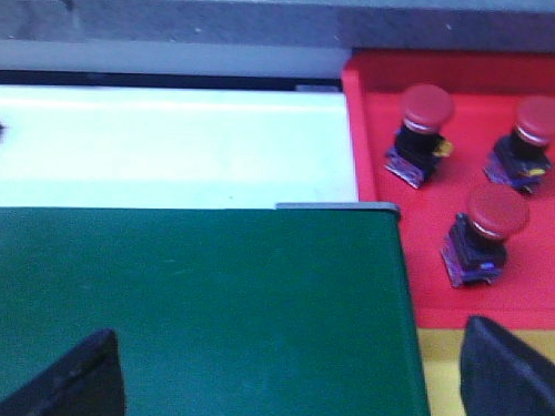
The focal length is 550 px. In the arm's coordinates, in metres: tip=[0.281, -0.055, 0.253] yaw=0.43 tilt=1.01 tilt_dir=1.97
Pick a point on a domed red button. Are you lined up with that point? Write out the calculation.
Domed red button: at (497, 211)
Spot straight below the gripper: below the picture
Offset right in the picture ~ 0.131 m
Offset up in the picture ~ 0.158 m
Picture right, in the arm's axes = (cos(yaw), sin(yaw)) = (cos(0.43), sin(0.43)) = (0.909, 0.417)
Picture up, in the arm's axes = (-sin(yaw), cos(yaw)) = (-0.417, 0.909)
Move = offset right * picture right + offset up * picture up = 0.131 * (0.909, 0.417) + 0.158 * (-0.417, 0.909) = (0.053, 0.198) m
Target = tip + move = (0.281, -0.055) + (0.053, 0.198) = (0.334, 0.143) m
Distance to move = sqrt(0.053**2 + 0.198**2) = 0.205 m
Lined up (within 0.02 m)? 0.205 >= 0.02, so no
